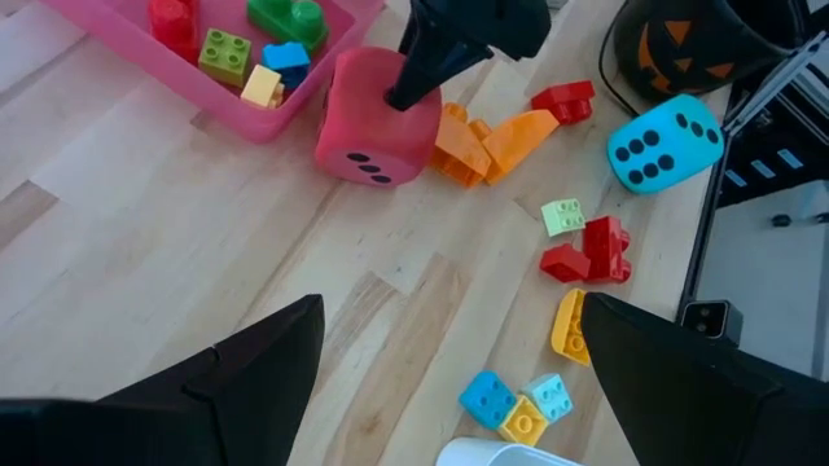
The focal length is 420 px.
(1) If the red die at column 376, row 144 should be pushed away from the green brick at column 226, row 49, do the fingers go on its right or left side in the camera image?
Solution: Left.
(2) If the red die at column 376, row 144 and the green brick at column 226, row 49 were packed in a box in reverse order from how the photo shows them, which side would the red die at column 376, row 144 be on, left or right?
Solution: Left.
